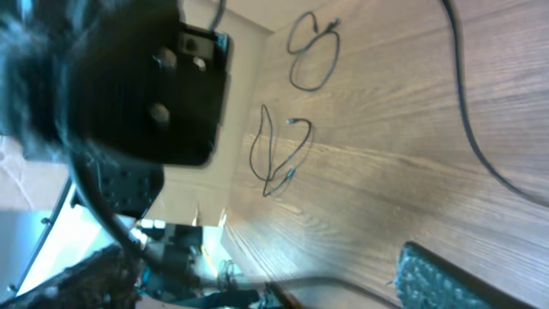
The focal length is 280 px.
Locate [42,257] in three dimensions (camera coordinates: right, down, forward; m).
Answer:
(-0.200, 0.091, 0.240)

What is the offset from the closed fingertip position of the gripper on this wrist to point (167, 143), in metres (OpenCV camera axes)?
(-0.045, -0.039, 0.027)

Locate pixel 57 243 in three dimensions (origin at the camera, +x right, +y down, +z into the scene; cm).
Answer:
(-18.3, 7.7, 23.6)

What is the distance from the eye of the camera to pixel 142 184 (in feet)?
0.717

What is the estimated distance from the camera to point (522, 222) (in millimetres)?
302

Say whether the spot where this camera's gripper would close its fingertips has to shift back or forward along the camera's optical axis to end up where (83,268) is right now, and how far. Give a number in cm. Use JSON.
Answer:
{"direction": "back", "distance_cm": 2.4}

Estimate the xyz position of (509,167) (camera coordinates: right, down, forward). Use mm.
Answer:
(278, 17, 322)

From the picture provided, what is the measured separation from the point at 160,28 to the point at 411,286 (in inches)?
4.81

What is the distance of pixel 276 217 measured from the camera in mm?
742

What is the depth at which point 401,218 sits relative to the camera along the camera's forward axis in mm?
427

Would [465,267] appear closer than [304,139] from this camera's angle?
Yes

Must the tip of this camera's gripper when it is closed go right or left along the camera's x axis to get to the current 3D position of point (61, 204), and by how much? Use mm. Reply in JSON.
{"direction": "left", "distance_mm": 177}

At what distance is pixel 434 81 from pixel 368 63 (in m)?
0.159

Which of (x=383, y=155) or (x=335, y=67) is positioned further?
(x=335, y=67)

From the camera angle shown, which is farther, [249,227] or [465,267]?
[249,227]

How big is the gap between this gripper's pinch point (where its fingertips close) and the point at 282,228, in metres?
0.633

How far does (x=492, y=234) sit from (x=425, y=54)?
28.5 centimetres

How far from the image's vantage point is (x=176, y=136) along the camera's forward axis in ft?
0.406

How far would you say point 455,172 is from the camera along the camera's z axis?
1.224 ft

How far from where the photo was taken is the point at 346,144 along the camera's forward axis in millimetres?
566

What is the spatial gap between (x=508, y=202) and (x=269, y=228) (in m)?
0.546

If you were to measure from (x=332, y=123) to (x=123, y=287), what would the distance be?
57.6cm

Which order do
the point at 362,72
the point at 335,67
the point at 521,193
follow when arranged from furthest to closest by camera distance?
the point at 335,67 > the point at 362,72 > the point at 521,193

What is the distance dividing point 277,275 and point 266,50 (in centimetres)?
76.8

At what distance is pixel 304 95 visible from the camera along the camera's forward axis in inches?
29.16

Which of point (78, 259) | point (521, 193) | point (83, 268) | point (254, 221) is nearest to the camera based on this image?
point (83, 268)

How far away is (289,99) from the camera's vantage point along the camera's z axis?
806 millimetres
